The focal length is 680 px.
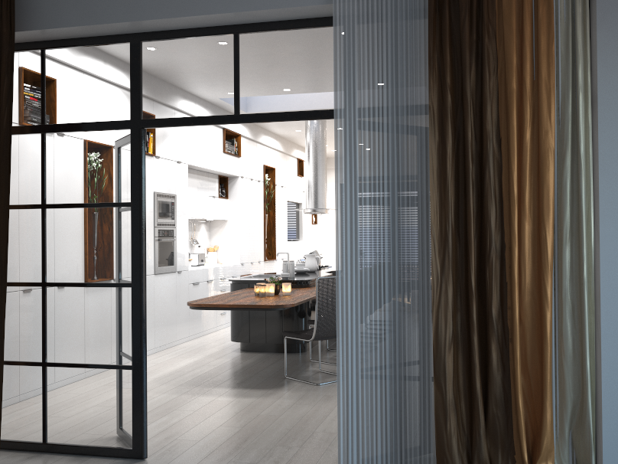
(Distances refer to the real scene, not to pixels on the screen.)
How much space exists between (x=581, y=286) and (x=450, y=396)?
0.85m

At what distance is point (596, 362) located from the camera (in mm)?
3602

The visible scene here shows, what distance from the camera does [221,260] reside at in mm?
11250

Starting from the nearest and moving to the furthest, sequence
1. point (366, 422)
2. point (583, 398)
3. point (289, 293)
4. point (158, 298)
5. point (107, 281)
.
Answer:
point (583, 398) → point (366, 422) → point (107, 281) → point (289, 293) → point (158, 298)

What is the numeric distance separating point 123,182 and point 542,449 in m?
2.91

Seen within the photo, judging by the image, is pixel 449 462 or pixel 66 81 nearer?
pixel 449 462

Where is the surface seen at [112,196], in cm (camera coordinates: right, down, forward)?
(-126, -23, 439)

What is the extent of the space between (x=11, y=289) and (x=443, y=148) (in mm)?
3001

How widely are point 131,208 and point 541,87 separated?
2557mm

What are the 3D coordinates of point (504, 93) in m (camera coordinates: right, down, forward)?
(1.02, -0.72, 3.50)

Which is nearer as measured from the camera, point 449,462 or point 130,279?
point 449,462

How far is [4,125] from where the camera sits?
164 inches

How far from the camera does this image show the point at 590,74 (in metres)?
3.65

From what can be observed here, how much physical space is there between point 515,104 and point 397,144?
0.65 metres

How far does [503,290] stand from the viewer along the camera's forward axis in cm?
347

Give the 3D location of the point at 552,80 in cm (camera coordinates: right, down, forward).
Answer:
(124, -77, 342)

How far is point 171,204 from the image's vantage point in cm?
873

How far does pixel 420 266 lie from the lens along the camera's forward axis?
11.9 ft

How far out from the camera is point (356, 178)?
3713 millimetres

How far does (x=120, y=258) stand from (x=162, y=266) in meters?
4.16

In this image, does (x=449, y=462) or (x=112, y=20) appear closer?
(x=449, y=462)

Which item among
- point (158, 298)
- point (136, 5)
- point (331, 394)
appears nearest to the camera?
point (136, 5)

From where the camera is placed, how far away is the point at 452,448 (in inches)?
133
